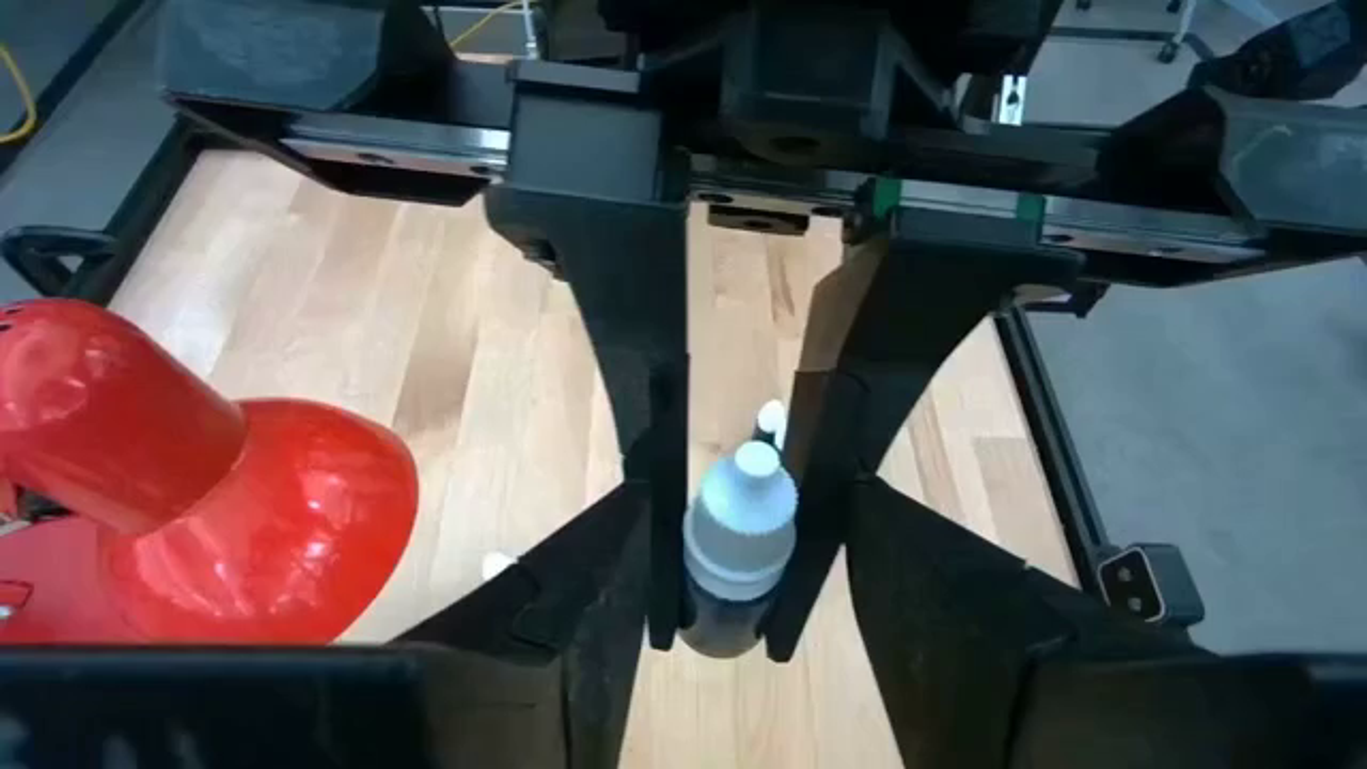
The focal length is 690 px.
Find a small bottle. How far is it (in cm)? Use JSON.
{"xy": [737, 520], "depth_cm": 10.6}
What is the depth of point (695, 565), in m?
0.114
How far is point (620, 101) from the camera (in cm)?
10.7
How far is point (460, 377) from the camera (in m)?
0.519
